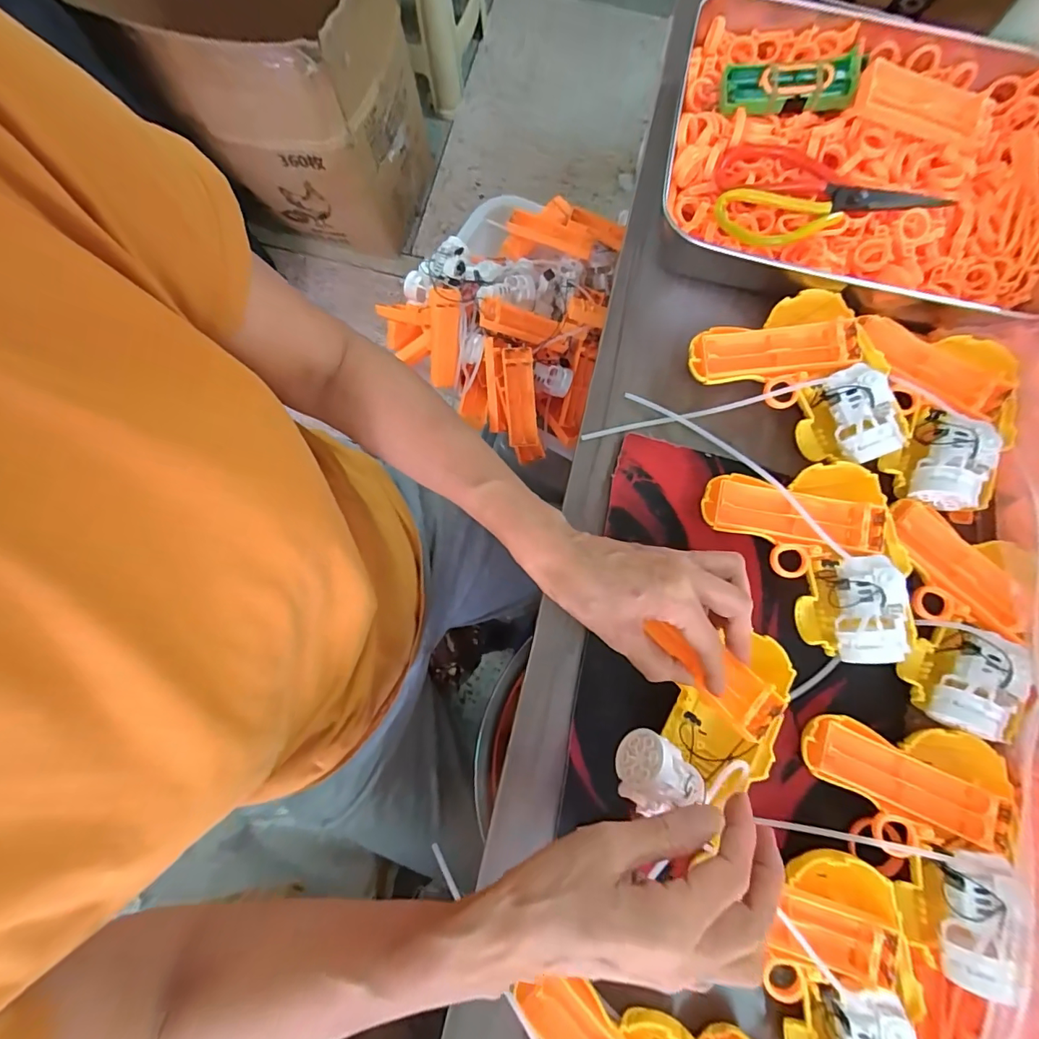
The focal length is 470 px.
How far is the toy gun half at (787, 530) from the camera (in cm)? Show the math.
Endpoints: (737, 474), (895, 663)
Actual size ≈ 17.0 cm
Size in pixels = √((895 − 737)² + (663 − 474)²) = 246 px
Distance from the camera = focal length × actual size / size in pixels = 470 × 17.0 / 246 = 32.5 cm
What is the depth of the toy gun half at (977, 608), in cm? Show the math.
Endpoints: (937, 512), (945, 726)
Actual size ≈ 14.6 cm
Size in pixels = √((945 − 937)² + (726 − 512)²) = 214 px
Distance from the camera = focal length × actual size / size in pixels = 470 × 14.6 / 214 = 32.1 cm
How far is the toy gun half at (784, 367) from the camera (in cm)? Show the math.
Endpoints: (694, 379), (855, 314)
Actual size ≈ 12.8 cm
Size in pixels = √((855 − 694)² + (379 − 314)²) = 174 px
Distance from the camera = focal length × actual size / size in pixels = 470 × 12.8 / 174 = 34.6 cm
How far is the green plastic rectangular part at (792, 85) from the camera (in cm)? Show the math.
Endpoints: (719, 97), (860, 77)
Actual size ≈ 11.2 cm
Size in pixels = √((860 − 719)² + (97 − 77)²) = 142 px
Distance from the camera = focal length × actual size / size in pixels = 470 × 11.2 / 142 = 37.1 cm
